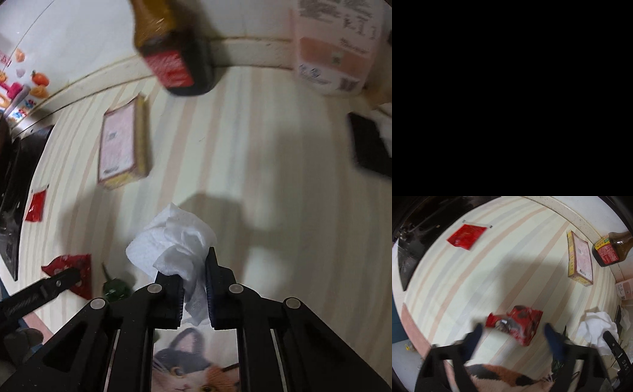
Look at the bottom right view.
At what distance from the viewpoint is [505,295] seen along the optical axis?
0.153m

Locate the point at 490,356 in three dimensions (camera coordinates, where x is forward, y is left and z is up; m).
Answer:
(0.141, 0.041, -0.107)

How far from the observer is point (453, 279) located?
0.146 meters

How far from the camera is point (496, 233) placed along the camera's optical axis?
0.159 m

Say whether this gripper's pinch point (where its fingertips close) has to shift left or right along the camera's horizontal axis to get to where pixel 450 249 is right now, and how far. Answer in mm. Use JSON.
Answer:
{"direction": "left", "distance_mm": 138}

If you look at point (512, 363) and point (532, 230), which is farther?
point (532, 230)

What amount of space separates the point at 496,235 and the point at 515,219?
2.99 inches

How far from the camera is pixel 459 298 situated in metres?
0.145

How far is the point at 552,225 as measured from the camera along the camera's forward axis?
0.586ft

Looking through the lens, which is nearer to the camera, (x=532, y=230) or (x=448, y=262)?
(x=448, y=262)

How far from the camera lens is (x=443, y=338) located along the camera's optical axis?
0.442 ft

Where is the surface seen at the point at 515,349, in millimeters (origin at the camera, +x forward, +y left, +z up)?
(148, -6, -93)

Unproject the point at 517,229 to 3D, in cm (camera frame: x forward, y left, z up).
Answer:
(16.3, -1.1, 15.5)

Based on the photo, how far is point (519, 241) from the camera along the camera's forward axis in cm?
16.1

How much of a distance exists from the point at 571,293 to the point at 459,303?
0.730 ft

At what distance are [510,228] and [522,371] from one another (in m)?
0.308

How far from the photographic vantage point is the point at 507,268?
0.157 metres

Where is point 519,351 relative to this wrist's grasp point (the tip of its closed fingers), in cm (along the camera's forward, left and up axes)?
(1.7, -1.4, -6.2)

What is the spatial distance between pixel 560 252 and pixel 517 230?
0.109 m

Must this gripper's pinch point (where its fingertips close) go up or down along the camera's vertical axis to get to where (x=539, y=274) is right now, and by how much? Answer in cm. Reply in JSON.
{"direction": "up", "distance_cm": 7.9}

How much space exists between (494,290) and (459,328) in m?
0.098

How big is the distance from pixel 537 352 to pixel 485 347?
3.87 inches

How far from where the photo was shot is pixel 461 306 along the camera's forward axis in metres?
0.145

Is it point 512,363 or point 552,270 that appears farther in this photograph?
point 552,270

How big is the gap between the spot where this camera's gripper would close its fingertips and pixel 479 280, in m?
0.090
